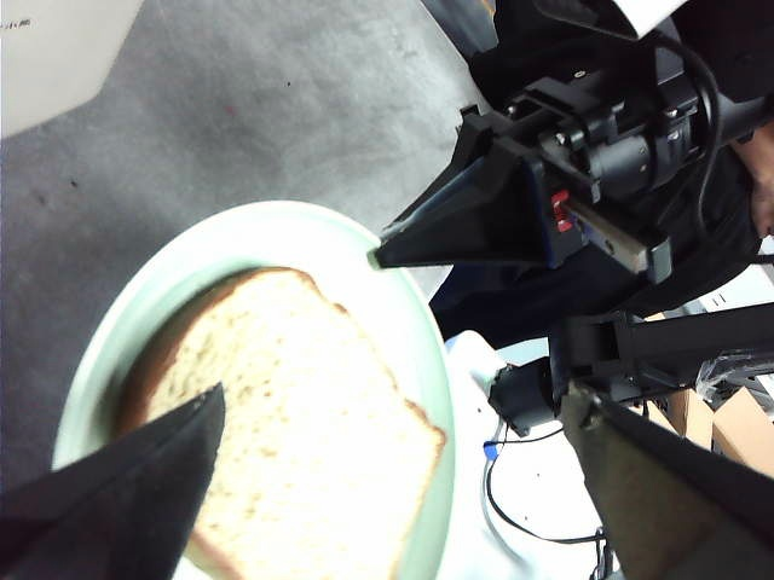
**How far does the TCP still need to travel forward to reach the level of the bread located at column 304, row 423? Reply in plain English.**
I'd say 0.066 m.

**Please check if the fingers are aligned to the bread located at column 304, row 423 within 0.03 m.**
Nope.

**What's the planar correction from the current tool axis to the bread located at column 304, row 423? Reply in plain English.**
You'd move 0.035 m left and 0.051 m down.

